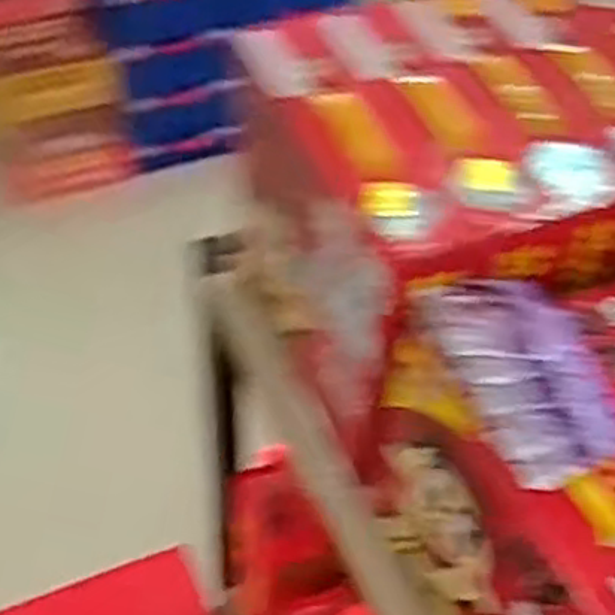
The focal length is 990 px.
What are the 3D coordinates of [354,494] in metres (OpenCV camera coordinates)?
(0.038, 0.152, 0.790)

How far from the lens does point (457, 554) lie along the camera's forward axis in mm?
682

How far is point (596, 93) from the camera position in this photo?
771 mm

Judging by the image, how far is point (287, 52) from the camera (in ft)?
2.556

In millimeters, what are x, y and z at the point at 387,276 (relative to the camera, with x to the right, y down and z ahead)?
(55, -20, 682)

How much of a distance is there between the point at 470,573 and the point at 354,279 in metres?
0.226

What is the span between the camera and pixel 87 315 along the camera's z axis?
7.393ft

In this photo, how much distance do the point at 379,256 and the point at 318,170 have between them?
9.4 cm

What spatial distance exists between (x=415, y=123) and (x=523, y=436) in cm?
27.2

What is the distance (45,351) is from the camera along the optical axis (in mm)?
2264

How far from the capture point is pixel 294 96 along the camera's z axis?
75.5cm

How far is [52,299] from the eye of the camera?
2263 mm

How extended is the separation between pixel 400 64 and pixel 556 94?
0.397 ft

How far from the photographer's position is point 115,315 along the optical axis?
224.4cm

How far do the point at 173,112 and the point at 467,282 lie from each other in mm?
1521

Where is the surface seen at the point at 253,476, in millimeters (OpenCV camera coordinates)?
(-70, 218, 1259)

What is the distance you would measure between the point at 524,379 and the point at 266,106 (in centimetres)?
30.7

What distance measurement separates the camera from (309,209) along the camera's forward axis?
29.81 inches
